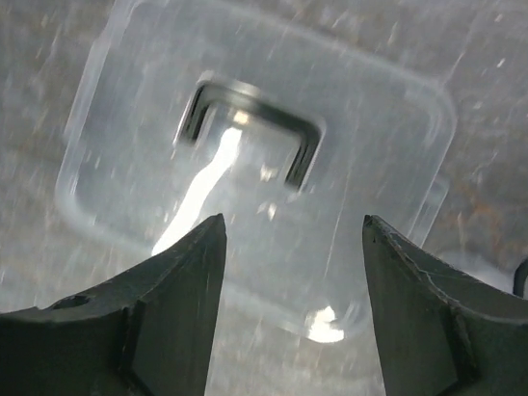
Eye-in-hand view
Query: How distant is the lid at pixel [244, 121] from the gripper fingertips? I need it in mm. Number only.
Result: 133
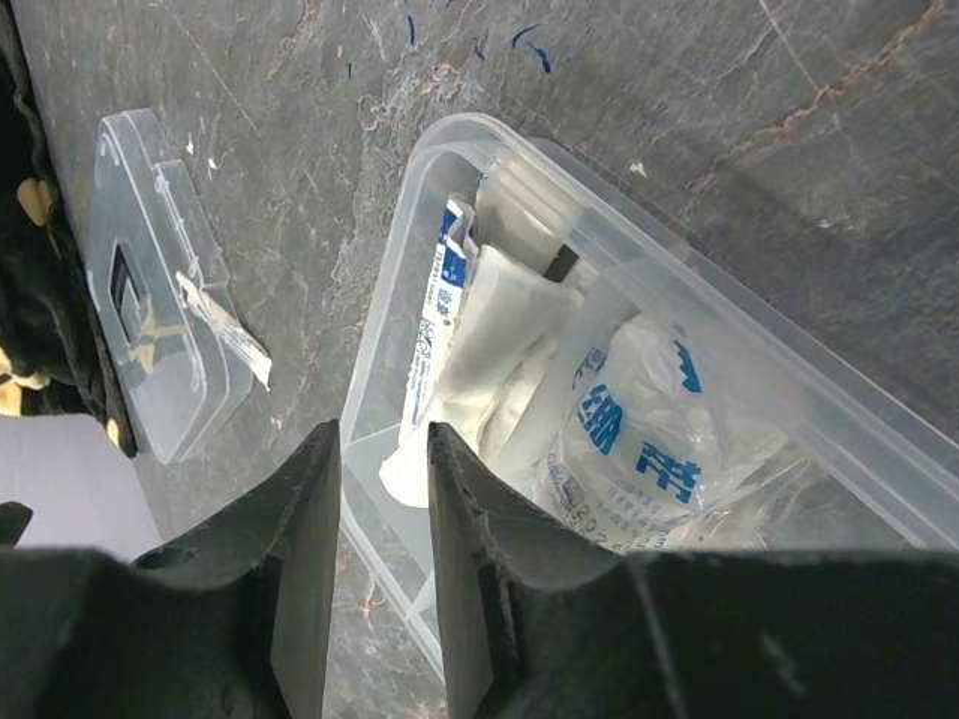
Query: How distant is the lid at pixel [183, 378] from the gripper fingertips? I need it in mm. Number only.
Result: 326
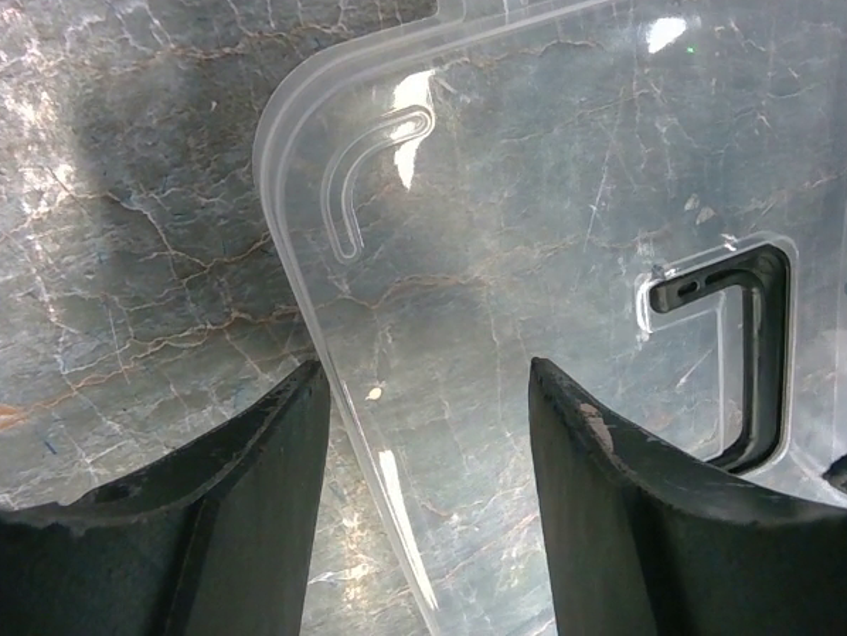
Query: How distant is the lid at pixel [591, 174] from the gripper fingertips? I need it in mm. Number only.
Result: 68
